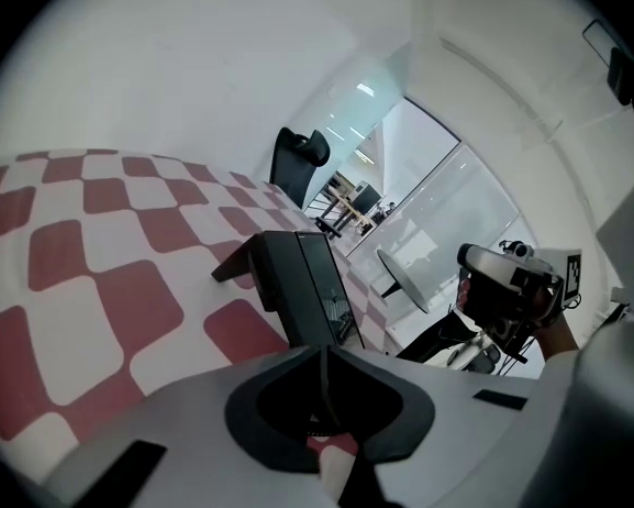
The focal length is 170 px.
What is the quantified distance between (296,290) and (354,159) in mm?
3767

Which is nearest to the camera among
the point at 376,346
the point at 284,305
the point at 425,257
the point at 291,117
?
the point at 284,305

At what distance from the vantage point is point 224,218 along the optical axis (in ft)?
0.89

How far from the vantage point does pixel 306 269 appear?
0.16m

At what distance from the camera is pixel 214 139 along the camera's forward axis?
0.75 m

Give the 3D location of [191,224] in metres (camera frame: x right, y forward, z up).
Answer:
(-0.179, 0.206, 0.044)

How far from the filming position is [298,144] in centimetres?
83.2

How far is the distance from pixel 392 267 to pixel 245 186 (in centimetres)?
138.4

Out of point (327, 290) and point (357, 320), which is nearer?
point (327, 290)

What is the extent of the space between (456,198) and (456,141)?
0.67 meters

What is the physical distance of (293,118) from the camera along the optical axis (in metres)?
1.01

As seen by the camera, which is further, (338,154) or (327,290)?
(338,154)

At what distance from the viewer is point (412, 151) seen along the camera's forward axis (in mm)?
1915

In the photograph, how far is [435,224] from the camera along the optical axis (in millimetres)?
1624

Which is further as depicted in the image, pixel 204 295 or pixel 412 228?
pixel 412 228

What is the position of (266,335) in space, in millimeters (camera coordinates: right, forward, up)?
(-57, 168, -91)

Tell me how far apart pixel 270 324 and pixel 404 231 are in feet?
6.45

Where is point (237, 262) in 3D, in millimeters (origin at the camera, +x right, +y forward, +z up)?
(-73, 145, -7)

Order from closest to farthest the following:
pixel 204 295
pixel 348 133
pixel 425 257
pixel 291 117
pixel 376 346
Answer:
pixel 204 295 → pixel 376 346 → pixel 291 117 → pixel 348 133 → pixel 425 257

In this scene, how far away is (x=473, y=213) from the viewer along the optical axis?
1.41 meters

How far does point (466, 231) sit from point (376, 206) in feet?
4.90

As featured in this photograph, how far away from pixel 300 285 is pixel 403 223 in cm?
196.5

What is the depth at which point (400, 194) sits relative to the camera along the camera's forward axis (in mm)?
2411
